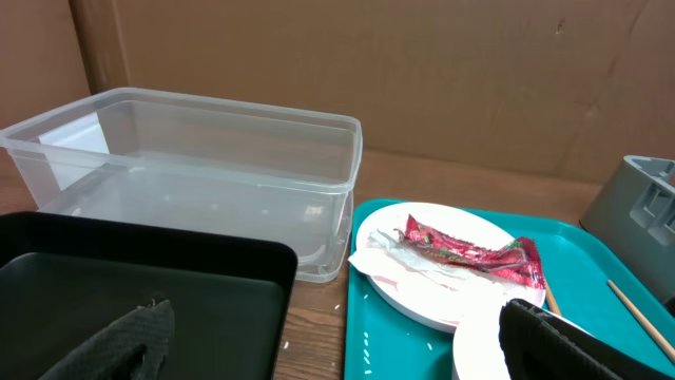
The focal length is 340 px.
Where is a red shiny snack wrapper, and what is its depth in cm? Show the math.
Pixel: (512, 263)
Edges: (405, 230), (541, 265)
Span in the image = sqrt((541 - 405)^2 + (265 - 230)^2) = 140 px
True span: about 13.1 cm
Distance = focal length * true span / span in the image = 340 * 13.1 / 140 = 31.8 cm
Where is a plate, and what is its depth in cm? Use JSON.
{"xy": [456, 222], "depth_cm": 41.3}
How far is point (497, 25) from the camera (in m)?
0.503
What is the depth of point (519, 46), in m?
0.513
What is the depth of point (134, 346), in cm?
7.7
